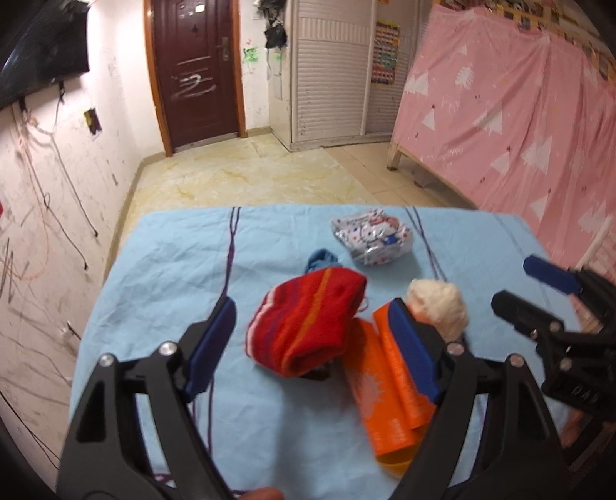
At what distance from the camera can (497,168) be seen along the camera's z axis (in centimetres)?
101.2

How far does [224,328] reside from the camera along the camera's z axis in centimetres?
9.6

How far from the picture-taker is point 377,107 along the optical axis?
6.742 ft

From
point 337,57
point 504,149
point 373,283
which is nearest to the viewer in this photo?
point 373,283

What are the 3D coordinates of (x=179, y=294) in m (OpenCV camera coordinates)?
(-0.116, 0.046, 0.183)

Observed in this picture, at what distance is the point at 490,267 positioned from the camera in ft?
0.716

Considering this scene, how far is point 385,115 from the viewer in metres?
2.156

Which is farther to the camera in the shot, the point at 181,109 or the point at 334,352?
the point at 181,109

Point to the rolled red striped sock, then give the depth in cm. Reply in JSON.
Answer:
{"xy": [308, 327], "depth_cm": 12.4}

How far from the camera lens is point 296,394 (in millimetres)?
136

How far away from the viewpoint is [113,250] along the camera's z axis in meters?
1.109

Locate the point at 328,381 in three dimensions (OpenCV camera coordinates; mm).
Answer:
(12, 95, 143)

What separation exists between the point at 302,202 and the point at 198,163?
1150mm

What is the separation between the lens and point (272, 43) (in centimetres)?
133.0

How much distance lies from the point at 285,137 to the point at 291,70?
26.20 inches

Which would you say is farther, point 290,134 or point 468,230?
point 290,134

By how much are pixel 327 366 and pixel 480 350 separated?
138 millimetres
